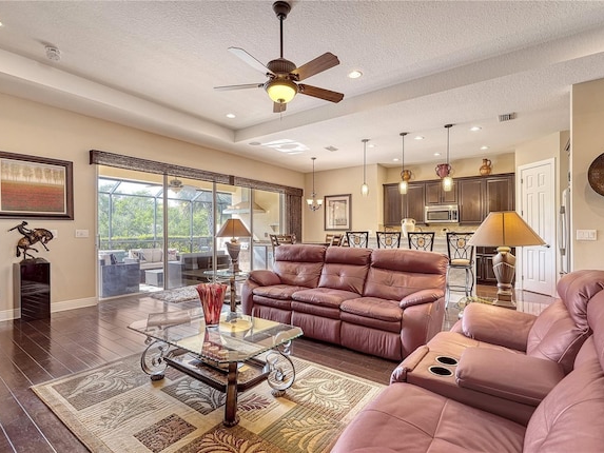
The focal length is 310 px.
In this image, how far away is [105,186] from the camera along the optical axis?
5165 millimetres

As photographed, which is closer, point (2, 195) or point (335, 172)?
point (2, 195)

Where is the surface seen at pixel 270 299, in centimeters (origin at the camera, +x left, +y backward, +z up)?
(36, -361, -84)

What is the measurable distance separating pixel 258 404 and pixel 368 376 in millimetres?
916

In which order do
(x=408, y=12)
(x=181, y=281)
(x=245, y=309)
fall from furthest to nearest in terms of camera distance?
(x=181, y=281) → (x=245, y=309) → (x=408, y=12)

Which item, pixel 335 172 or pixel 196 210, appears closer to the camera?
pixel 196 210

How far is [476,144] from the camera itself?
20.0 feet

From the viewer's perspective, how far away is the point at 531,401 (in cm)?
115

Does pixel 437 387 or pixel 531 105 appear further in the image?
pixel 531 105

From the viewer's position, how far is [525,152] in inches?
228

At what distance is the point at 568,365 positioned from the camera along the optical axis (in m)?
1.32

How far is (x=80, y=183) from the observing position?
480 cm

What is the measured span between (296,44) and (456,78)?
6.28ft

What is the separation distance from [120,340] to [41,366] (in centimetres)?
66

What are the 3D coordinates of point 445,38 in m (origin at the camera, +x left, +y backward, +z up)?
(-1.44, -3.09, 1.88)

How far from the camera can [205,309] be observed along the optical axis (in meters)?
2.41

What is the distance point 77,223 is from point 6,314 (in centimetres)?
139

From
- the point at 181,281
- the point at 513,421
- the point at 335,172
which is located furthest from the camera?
the point at 335,172

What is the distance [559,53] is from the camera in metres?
3.03

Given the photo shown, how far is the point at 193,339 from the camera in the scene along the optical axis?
221cm

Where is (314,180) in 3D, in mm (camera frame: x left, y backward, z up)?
(-377, -9031, 1319)

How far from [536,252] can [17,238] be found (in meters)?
7.99

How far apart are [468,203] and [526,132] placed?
2.23m
